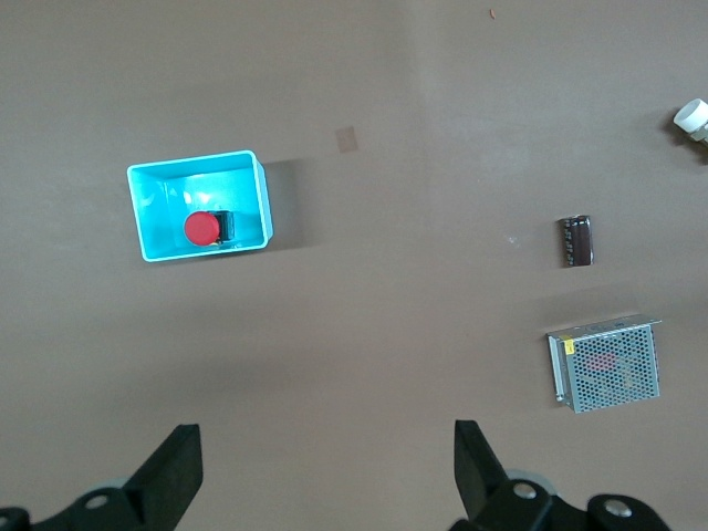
Sideways move to line up with the red button at pixel (202,224), please. Use a full sentence. The sideways correction needed to align the end effector with the red button at pixel (202,224) is 0.160 m left.
up/down in my cam frame to face the red button at pixel (202,224)
Use a full sentence. The gripper, to aim squarely at the red button at pixel (202,224), must move in the image up.
How far must the end effector move forward until its tips are level with the red button at pixel (202,224)? Use a full sentence. The remaining forward travel before the fingers are even with the red button at pixel (202,224) is 0.313 m.
